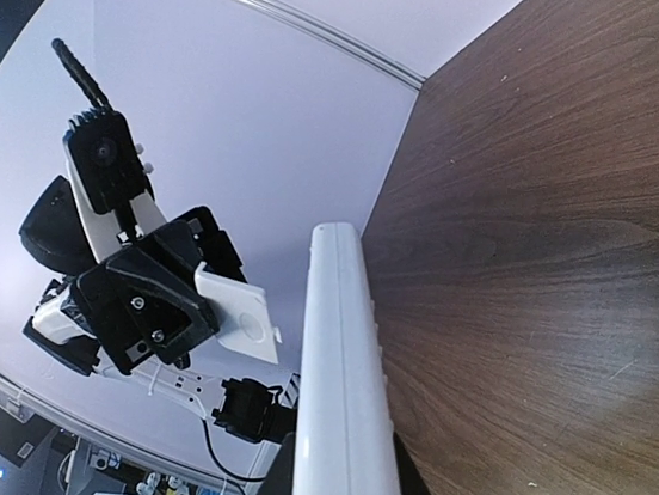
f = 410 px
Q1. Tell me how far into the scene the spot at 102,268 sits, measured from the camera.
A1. 0.193 m.

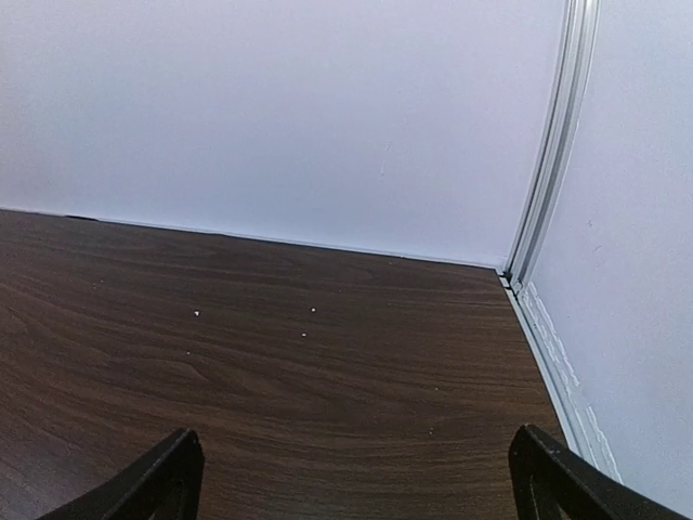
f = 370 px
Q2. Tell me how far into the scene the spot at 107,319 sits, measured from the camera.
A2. 0.299 m.

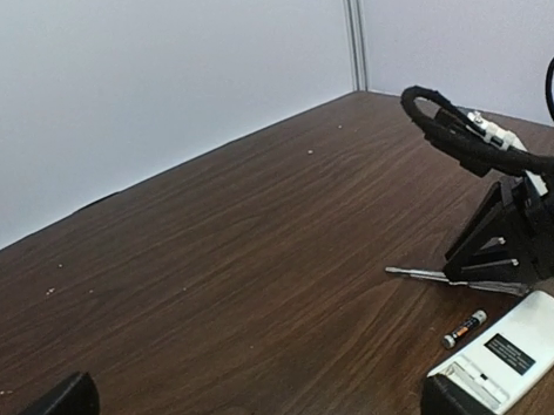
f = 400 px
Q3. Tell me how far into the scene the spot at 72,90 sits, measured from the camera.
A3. 0.515 m.

